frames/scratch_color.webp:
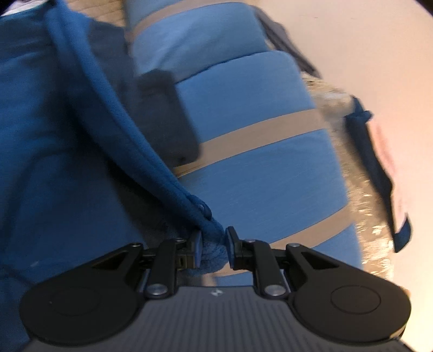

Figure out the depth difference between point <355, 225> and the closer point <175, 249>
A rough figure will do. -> About 26 centimetres
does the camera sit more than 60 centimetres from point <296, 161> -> No
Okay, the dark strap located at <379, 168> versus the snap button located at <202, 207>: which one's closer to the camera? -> The snap button
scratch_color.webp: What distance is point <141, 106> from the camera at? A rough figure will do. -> About 28 centimetres
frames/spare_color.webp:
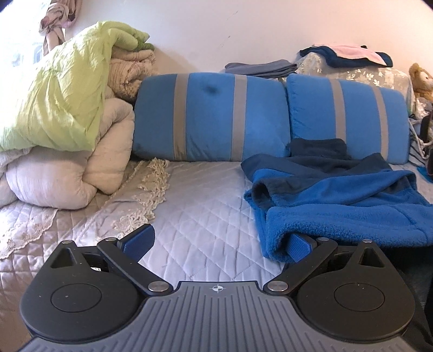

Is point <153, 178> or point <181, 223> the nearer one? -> Point <181, 223>
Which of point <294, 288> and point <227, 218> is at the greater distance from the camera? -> Point <227, 218>
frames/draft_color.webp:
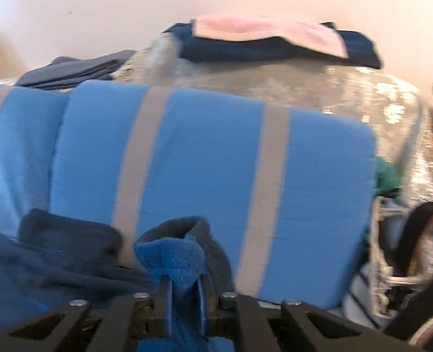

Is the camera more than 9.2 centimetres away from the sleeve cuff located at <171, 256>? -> Yes
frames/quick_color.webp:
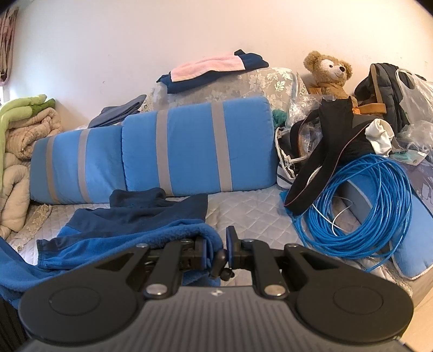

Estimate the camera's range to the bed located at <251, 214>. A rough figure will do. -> About 59 centimetres
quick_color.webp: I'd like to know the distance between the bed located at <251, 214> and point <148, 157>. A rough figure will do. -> About 42 centimetres
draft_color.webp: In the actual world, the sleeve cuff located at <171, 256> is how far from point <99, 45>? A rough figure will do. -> About 75 centimetres
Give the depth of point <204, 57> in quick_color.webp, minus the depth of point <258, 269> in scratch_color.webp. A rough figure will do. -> 75 centimetres
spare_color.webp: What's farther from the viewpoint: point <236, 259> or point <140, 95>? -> Point <140, 95>
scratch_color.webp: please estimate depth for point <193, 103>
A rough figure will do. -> About 31 centimetres
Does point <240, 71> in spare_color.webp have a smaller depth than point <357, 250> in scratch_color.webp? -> No
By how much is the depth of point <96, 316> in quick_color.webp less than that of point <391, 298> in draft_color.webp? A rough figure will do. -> 34 centimetres
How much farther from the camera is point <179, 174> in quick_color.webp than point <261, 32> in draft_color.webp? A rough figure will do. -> 21 centimetres
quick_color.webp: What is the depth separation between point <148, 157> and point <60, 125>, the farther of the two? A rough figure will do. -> About 21 centimetres
